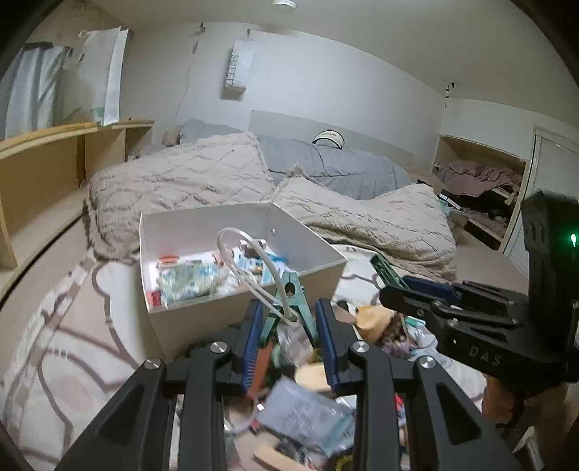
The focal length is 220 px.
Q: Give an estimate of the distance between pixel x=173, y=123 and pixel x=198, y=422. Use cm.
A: Roughly 133.8 centimetres.
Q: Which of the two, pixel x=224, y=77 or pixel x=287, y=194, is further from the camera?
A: Looks like pixel x=224, y=77.
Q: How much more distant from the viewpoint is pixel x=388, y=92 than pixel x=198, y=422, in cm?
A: 104.0 centimetres behind.
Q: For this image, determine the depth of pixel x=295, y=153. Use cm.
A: The depth is 91.3 centimetres.
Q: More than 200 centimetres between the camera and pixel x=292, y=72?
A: no
